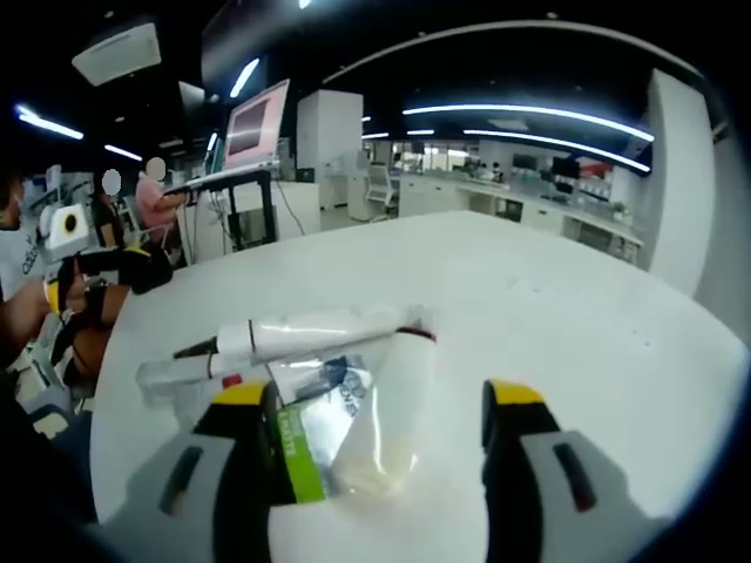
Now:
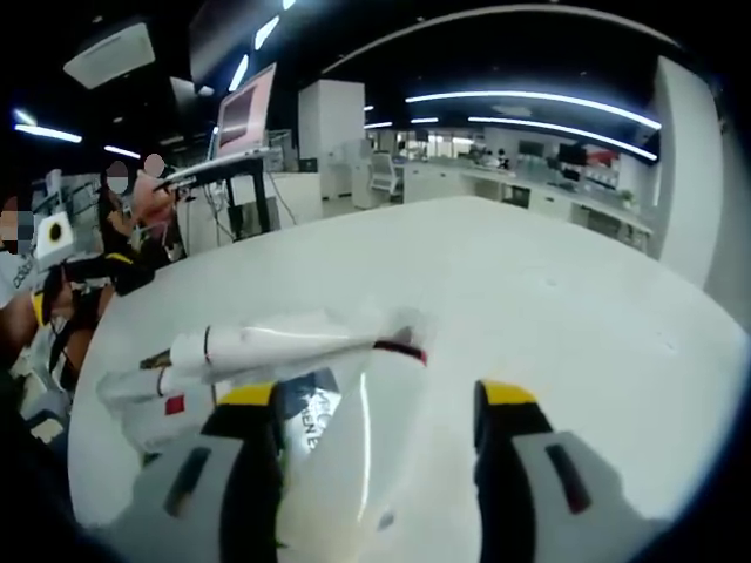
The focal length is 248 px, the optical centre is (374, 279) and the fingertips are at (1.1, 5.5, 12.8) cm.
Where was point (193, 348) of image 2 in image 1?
[239, 336]
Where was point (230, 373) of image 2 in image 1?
[273, 358]
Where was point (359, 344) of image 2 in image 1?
[382, 333]
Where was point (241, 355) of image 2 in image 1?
[284, 342]
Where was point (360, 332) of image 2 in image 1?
[381, 325]
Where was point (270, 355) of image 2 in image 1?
[308, 342]
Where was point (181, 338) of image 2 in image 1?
[225, 328]
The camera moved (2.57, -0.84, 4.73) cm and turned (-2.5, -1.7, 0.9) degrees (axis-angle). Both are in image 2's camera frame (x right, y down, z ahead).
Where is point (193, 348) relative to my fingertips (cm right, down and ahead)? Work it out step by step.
In image 1: (239, 336)
Lens distortion: too large to triangulate
Depth by eye: about 14.4 cm
Right of the camera: about -13.6 cm
Down from the camera: about 5.2 cm
Offset = (right, down, depth) - fingertips = (-13.6, 5.2, 14.4) - (1.1, 5.5, 12.8) = (-14.7, -0.3, 1.6) cm
If I closed now, would that point be between the fingertips? no
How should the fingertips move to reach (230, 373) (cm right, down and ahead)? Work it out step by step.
In image 1: (273, 358)
Lens distortion: too large to triangulate
Depth by eye: about 15.3 cm
Right of the camera: about -10.7 cm
Down from the camera: about 7.0 cm
Offset = (right, down, depth) - fingertips = (-10.7, 7.0, 15.3) - (1.1, 5.5, 12.8) = (-11.8, 1.5, 2.5) cm
If I closed now, would that point be between the fingertips? no
